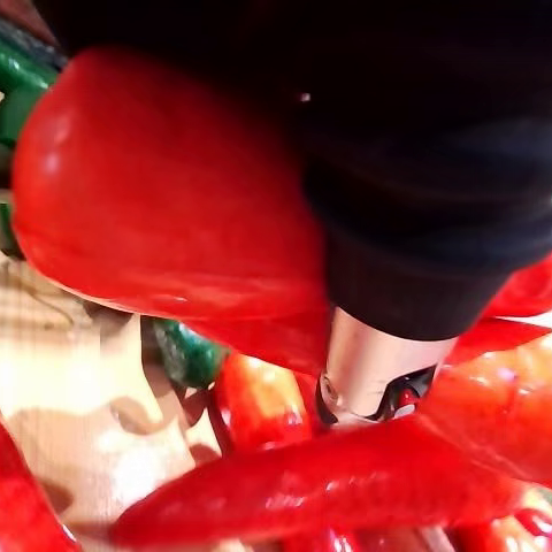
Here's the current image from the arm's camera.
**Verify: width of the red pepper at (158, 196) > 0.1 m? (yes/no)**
No.

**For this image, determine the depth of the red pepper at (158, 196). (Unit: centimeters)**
6.8 cm.

